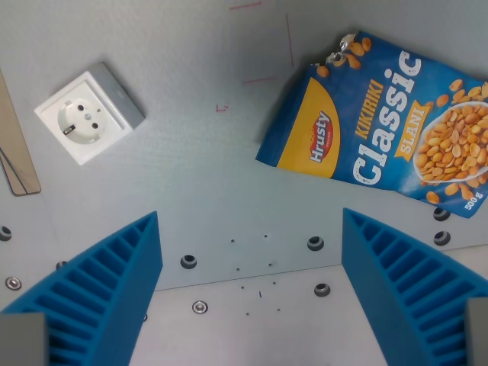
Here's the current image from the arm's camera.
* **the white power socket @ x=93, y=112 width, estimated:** 7.3 cm
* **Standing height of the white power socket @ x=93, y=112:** 5.2 cm
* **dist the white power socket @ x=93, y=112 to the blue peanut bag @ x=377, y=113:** 25.0 cm
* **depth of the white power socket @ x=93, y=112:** 40.2 cm
